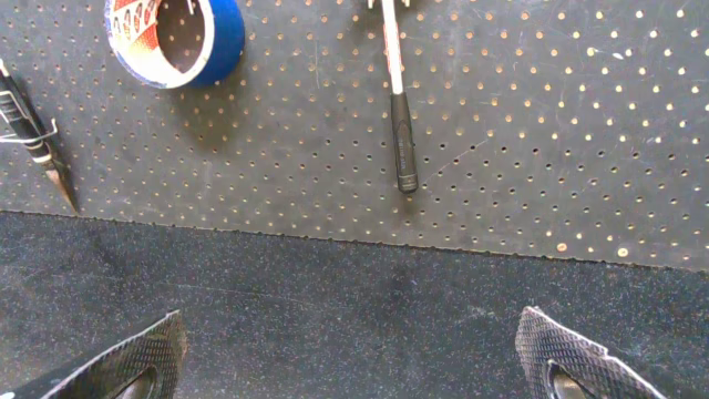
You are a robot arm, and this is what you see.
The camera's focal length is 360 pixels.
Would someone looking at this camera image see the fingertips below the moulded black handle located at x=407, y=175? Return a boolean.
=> true
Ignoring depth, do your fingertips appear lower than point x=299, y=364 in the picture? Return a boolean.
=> false
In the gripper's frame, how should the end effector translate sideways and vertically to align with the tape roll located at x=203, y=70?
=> 11.9 cm to the left, 3.2 cm up
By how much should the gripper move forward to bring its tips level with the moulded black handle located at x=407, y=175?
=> 21.9 cm
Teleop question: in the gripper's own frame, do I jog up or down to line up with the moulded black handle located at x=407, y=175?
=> down
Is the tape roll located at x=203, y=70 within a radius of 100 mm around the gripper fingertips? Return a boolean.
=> false
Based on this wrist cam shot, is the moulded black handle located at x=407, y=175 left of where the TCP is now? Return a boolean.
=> false
